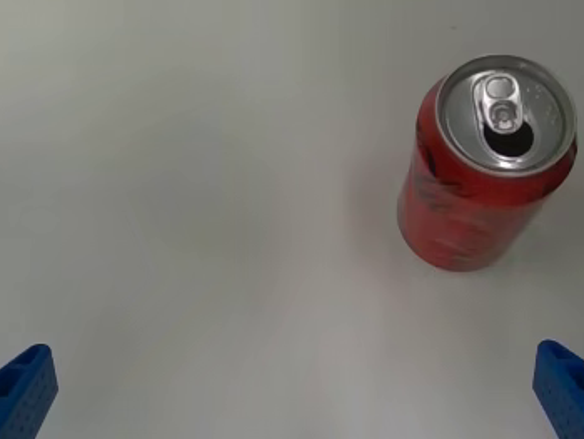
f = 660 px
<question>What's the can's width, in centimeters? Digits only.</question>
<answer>6</answer>
